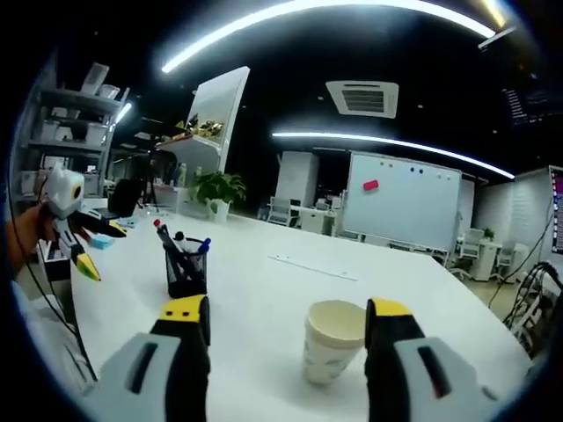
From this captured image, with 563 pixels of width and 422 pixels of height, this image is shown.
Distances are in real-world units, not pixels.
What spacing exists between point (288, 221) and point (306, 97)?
7.530ft

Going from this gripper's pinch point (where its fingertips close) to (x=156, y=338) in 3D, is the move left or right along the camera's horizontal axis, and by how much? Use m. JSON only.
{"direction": "left", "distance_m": 0.068}

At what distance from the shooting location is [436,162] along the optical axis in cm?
380.6

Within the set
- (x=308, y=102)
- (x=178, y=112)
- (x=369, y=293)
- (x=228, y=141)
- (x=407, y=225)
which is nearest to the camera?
(x=369, y=293)

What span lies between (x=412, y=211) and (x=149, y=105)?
5.11m

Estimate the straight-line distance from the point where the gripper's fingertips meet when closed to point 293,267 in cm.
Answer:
43.0

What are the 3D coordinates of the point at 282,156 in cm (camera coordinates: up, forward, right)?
(186.1, 607.1, -21.8)

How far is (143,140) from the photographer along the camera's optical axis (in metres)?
4.87

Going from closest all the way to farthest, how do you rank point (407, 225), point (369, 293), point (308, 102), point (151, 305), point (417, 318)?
1. point (151, 305)
2. point (417, 318)
3. point (369, 293)
4. point (407, 225)
5. point (308, 102)

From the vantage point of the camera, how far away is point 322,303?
0.19m

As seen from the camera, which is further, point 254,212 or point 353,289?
point 254,212

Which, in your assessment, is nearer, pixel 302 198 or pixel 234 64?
pixel 234 64

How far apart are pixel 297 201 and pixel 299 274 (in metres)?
5.42

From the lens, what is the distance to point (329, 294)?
0.40 m

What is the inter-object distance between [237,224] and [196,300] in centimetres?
104.5

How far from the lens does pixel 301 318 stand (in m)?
0.29

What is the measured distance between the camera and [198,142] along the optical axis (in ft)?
3.80

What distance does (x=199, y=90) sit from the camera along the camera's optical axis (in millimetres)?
1539

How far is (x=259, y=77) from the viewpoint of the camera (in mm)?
2280

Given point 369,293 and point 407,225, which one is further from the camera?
point 407,225

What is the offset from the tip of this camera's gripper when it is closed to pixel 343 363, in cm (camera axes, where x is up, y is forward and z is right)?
(-9.9, 0.6, 4.4)

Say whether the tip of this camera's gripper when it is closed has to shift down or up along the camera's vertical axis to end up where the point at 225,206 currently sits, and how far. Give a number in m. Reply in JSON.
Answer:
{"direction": "up", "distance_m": 0.086}

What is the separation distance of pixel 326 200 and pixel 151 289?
19.202 ft

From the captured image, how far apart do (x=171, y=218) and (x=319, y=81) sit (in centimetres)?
256.8

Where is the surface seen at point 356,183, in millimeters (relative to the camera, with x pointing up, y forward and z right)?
(202, 1276, 489)

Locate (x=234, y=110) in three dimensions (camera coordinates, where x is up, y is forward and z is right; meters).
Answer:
(0.836, 1.327, -0.454)

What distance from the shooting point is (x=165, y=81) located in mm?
2196
